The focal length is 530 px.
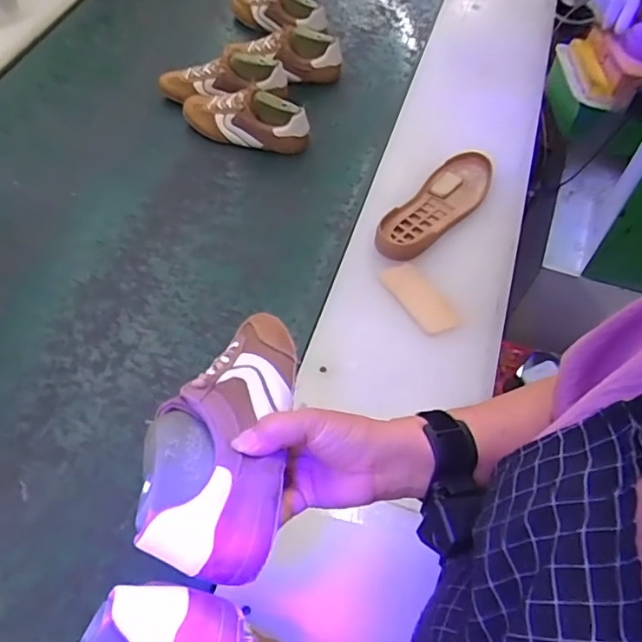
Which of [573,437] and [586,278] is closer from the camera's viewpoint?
[573,437]

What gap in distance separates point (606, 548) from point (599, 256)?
72.5cm

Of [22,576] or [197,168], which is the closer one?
[22,576]

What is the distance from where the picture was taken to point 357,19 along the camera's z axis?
1292 mm

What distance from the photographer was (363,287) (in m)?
0.81

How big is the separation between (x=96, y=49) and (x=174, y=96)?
358mm

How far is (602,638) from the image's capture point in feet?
0.75

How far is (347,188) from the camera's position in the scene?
0.95 metres

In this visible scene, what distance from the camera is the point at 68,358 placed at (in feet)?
2.57

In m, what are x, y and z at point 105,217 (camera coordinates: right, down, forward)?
(-0.384, -0.185, 0.950)

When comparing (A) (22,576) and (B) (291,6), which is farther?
(B) (291,6)

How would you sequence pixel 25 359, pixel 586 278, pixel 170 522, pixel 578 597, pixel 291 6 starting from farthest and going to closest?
1. pixel 291 6
2. pixel 586 278
3. pixel 25 359
4. pixel 170 522
5. pixel 578 597

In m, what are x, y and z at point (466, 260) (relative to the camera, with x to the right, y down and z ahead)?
(0.214, -0.089, 0.787)

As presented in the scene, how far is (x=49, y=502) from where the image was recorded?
65.5cm

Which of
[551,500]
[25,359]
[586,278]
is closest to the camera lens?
[551,500]

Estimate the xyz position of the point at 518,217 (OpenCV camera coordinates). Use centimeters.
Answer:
(30.6, -16.1, 82.8)

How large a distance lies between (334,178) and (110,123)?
526mm

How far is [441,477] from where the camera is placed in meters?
0.38

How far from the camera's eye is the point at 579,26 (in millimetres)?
1141

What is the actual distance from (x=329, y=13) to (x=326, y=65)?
0.22 meters

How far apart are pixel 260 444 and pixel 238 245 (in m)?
0.59

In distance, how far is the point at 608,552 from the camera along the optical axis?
0.786 ft

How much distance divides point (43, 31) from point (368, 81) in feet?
2.63
